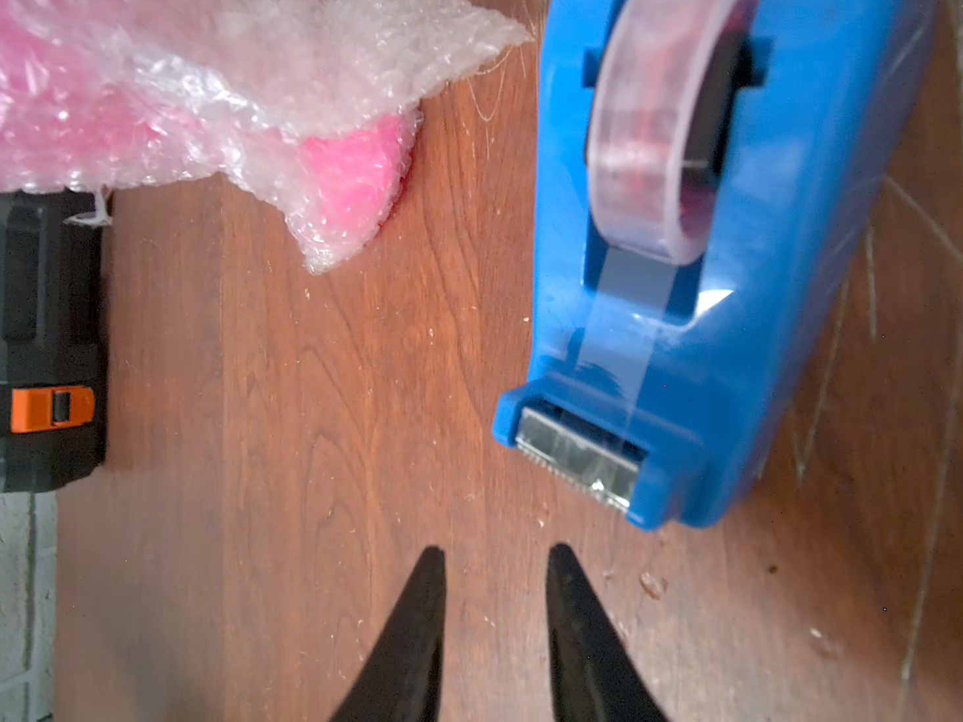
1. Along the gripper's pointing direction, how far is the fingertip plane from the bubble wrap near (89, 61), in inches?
2.4 inches.
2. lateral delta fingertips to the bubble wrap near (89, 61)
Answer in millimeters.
102 millimeters to the left.
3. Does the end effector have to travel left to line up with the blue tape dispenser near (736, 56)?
No.
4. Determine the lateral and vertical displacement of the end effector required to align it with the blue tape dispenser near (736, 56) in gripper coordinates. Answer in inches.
1.3 inches to the right, then 3.6 inches up.
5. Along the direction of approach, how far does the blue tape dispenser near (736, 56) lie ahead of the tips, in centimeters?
0.7 centimeters.
